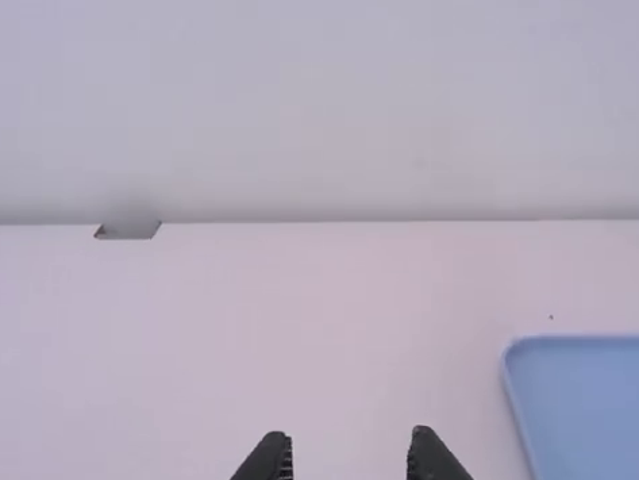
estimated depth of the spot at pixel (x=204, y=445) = 13.4 inches
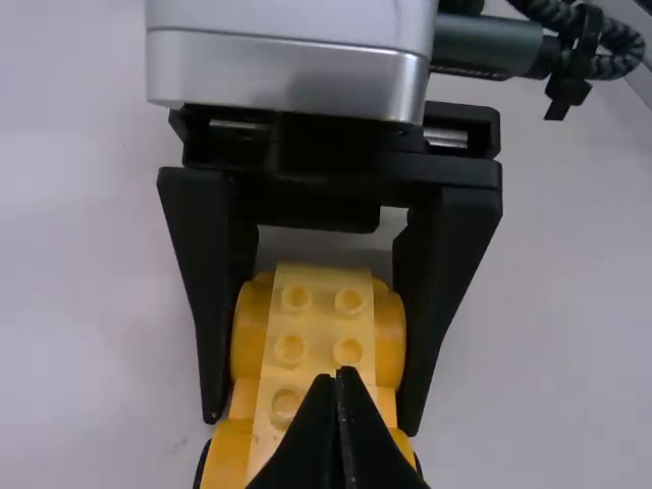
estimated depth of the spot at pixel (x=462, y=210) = 4.2 inches
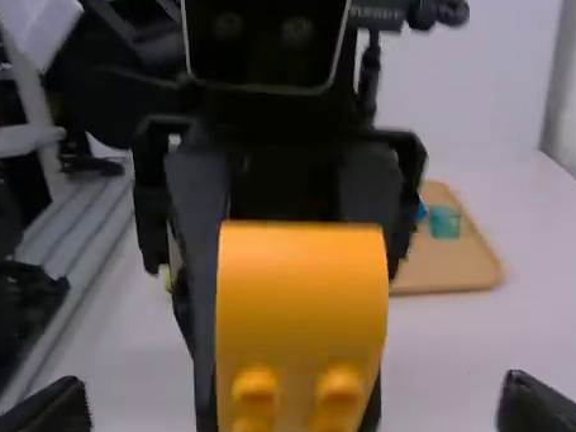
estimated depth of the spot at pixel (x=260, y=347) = 3.7 inches
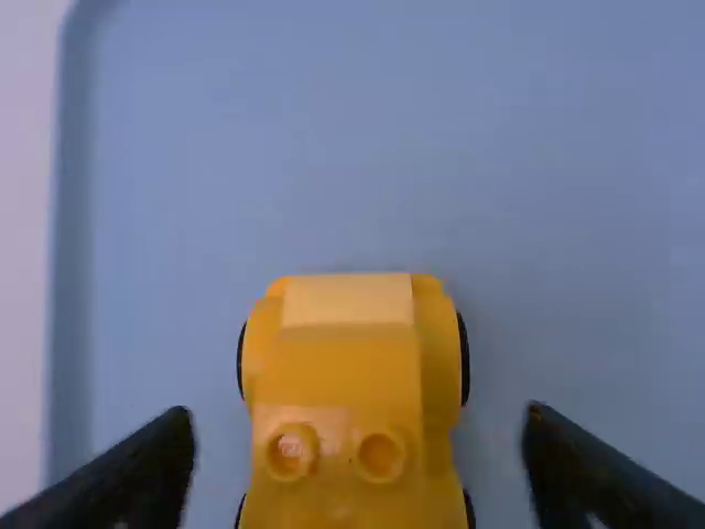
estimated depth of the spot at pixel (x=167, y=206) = 6.2 inches
